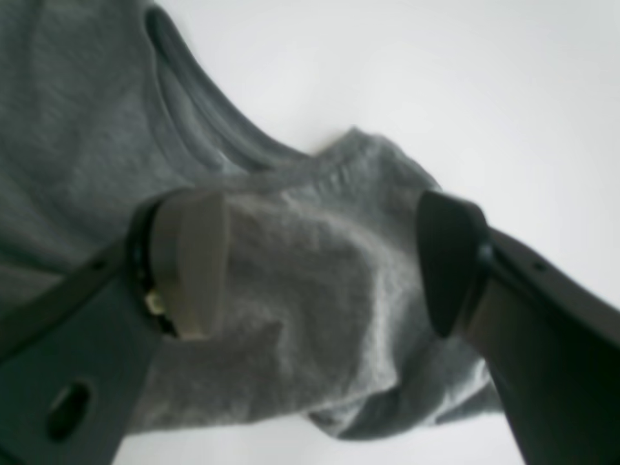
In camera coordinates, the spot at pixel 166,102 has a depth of 23.6 centimeters.
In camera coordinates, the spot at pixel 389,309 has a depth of 19.7 centimeters.
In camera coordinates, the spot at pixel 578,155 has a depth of 27.9 centimeters.
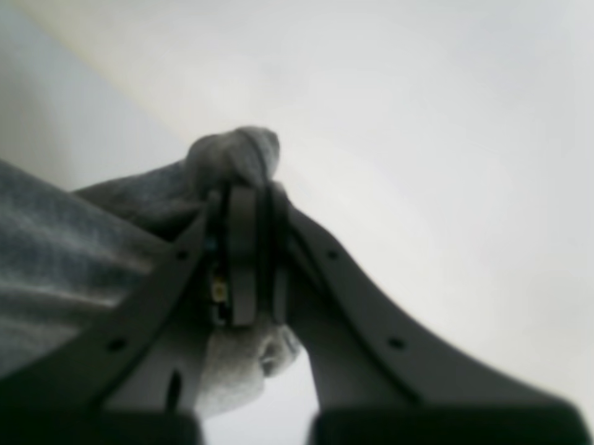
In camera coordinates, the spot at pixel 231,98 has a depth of 56.2 centimeters.
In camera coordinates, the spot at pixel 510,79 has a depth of 42.6 centimeters.
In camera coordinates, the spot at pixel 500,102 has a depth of 44.1 centimeters.
